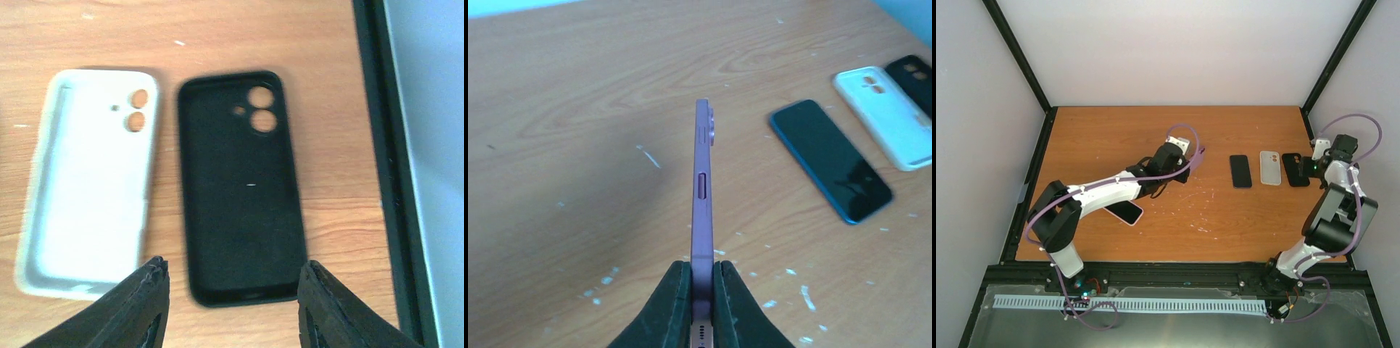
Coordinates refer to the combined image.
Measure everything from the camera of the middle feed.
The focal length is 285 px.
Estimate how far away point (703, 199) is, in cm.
10.2
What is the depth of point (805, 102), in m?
0.34
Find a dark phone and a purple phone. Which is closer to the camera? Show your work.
Dark phone: pixel (830, 170), depth ≈ 29.9 cm
Purple phone: pixel (701, 181), depth ≈ 10.9 cm
Comparison: 10.9 < 29.9
Answer: purple phone
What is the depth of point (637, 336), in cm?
5.3
